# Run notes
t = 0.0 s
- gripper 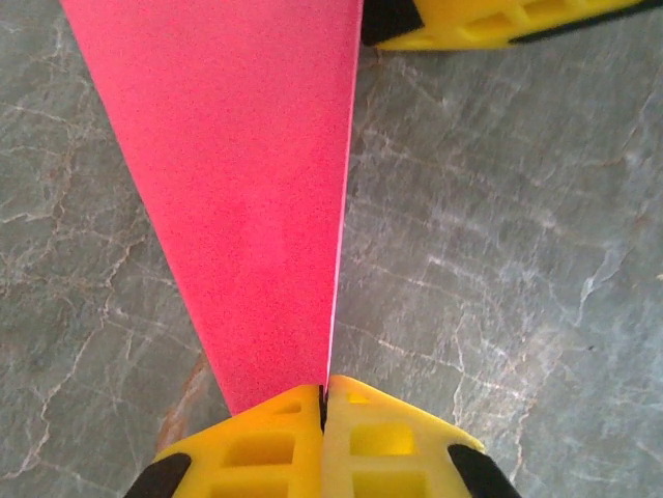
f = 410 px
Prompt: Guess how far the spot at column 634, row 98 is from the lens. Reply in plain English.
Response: 5.0 inches or so.

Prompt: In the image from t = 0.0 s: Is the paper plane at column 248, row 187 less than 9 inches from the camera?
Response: Yes

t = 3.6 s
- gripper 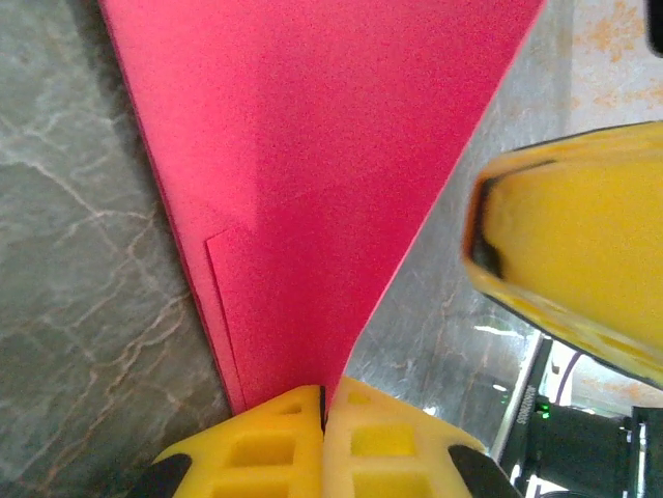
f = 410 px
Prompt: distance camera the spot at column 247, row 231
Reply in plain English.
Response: Looks like 3.0 inches.

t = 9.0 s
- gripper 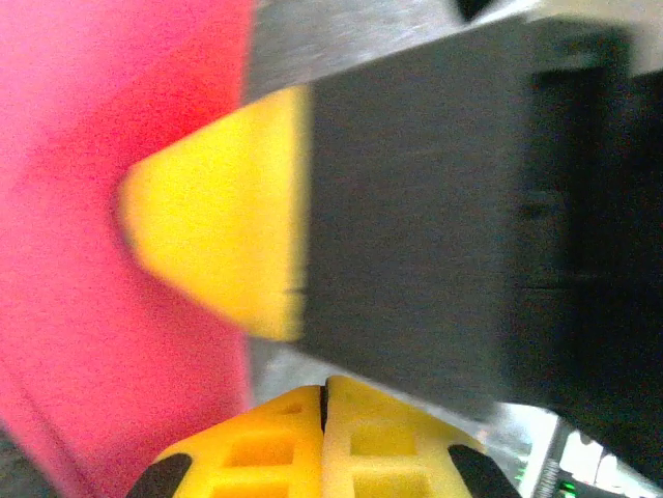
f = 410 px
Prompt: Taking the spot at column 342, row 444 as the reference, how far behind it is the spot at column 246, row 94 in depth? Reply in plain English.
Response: Depth difference is 1.4 inches.

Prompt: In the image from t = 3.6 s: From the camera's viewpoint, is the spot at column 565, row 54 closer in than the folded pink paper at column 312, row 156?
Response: No

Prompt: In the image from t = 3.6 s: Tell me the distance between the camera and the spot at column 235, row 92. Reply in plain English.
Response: 2.7 inches, roughly.

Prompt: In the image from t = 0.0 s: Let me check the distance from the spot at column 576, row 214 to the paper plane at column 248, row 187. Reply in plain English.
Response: It comes to 3.8 inches.

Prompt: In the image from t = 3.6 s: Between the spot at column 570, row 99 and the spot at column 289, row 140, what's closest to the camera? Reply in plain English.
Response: Looks like the spot at column 289, row 140.

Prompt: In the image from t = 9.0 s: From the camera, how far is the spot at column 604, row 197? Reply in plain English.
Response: It's about 2.5 inches away.

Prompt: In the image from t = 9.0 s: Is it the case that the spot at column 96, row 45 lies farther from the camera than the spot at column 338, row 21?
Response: No

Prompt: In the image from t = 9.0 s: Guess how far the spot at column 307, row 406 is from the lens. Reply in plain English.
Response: It's 3.1 inches away.

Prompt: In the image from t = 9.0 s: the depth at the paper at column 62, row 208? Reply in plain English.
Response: Depth: 2.8 inches.

